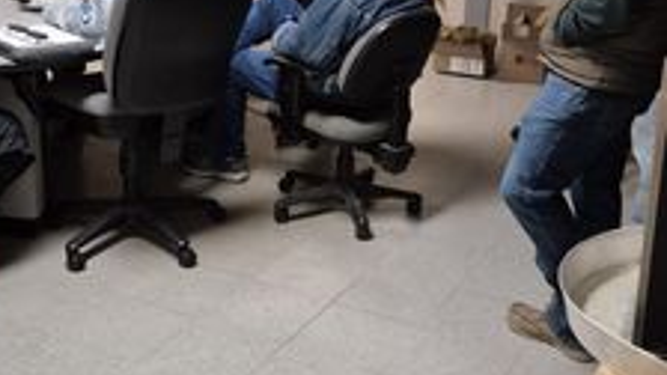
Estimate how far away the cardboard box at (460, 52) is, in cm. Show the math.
Endpoints: (433, 52), (494, 52)
Actual size ≈ 33.7 cm
Size in pixels = 494 - 433 = 61 px
Focal length ≈ 1000 px
Depth = focal length × actual size / size in pixels = 1000 × 33.7 / 61 = 552.5 cm
